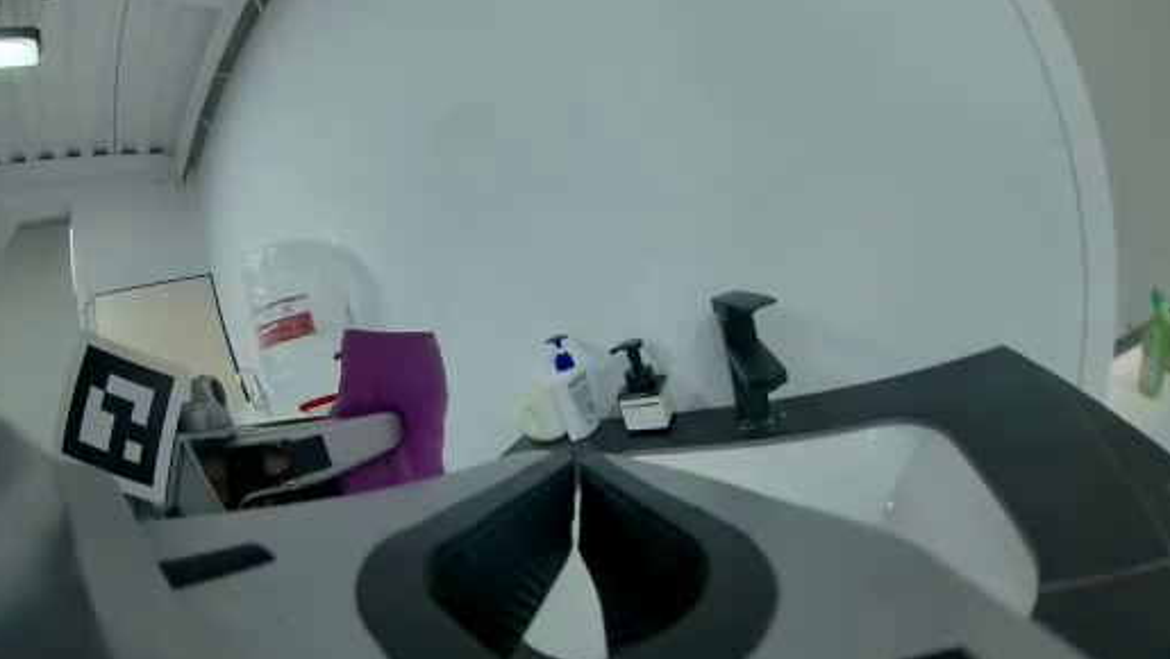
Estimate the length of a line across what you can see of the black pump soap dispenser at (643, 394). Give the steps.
True size ~ 14.9 cm
Edge pixels: (631, 339), (651, 431)
Apparent size = sqrt((651 - 631)**2 + (431 - 339)**2) = 94 px
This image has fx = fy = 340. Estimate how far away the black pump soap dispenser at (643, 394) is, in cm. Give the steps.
Distance from the camera = focal length * true size / apparent size = 340 * 14.9 / 94 = 53.9 cm
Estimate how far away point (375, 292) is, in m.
0.83
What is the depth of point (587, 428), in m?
0.56
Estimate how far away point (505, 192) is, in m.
0.61
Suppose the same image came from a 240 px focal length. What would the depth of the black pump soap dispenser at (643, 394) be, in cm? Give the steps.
Distance from the camera = focal length * true size / apparent size = 240 * 14.9 / 94 = 38.0 cm
